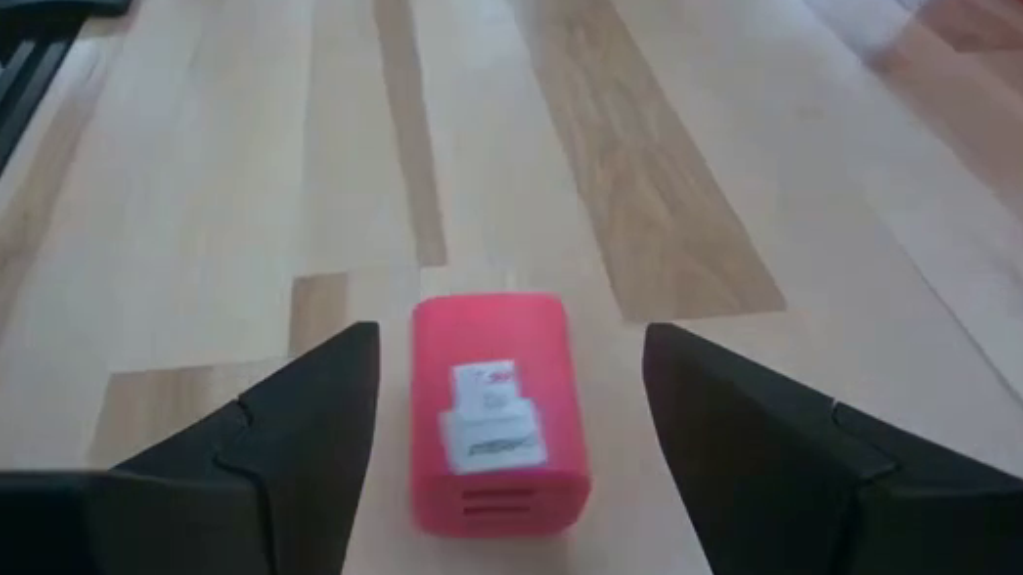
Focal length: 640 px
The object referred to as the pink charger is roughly 4.7 cm long.
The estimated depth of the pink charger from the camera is 10.8 cm.
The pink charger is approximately 3.0 cm in width.
